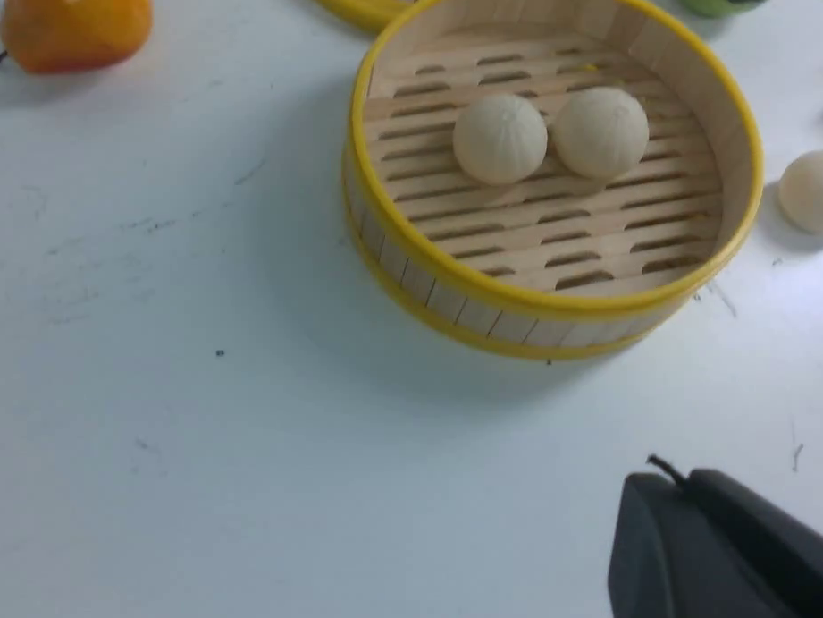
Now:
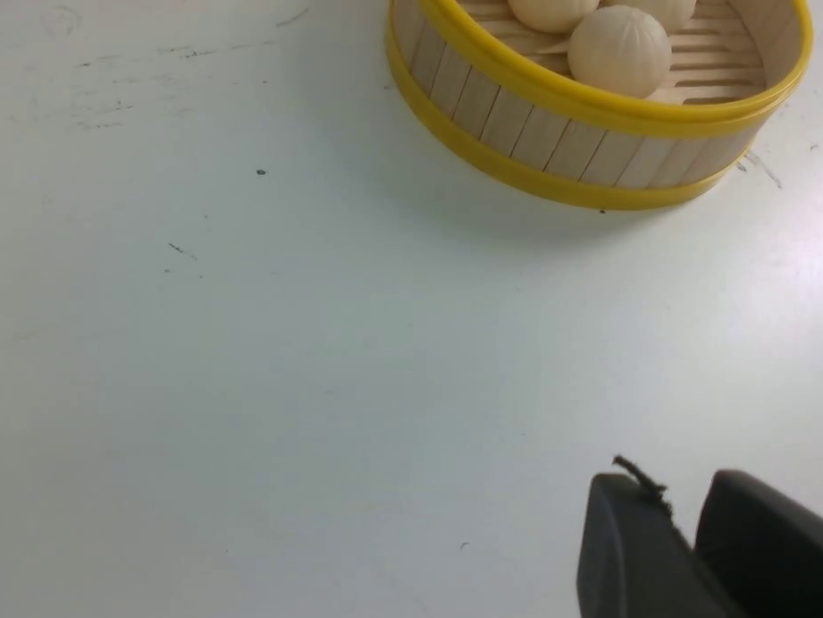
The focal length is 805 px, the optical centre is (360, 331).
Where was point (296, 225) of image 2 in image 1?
[251, 411]
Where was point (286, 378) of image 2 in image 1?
[239, 580]
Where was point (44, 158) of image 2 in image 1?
[20, 363]
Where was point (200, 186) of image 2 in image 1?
[163, 377]
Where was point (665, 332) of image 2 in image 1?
[600, 496]
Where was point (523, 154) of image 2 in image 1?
[466, 324]
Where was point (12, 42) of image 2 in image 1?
out of view
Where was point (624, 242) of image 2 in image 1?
[568, 397]
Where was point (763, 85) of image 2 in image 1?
[715, 220]
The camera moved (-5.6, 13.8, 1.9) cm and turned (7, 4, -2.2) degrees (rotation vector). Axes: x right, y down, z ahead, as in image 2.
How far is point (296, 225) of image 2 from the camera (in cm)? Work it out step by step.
Match in image 1: (251, 411)
Lens distortion: small
Without the rotation = (251, 411) rotated by (-7, -4, 2.2) degrees = (185, 508)
Parallax in y = 508 - 225 = 283 px
Pixels from centre = 508 - 331 = 177 px
Depth = (focal length * move down - pixels from centre * move ahead) / parallax = (805 * 13.8 - 177 * 1.9) / 283 = (11109 - 336.3) / 283 = 10772.7 / 283 = 38.1 cm
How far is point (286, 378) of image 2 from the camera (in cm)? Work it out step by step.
Match in image 1: (239, 580)
Lens distortion: small
Without the rotation = (239, 580) rotated by (-7, -4, 2.2) degrees = (162, 691)
Parallax in y = 691 - 378 = 313 px
Pixels from centre = 691 - 331 = 360 px
Depth = (focal length * move down - pixels from centre * move ahead) / parallax = (805 * 13.8 - 360 * 1.9) / 313 = (11109 - 684) / 313 = 10425 / 313 = 33.3 cm
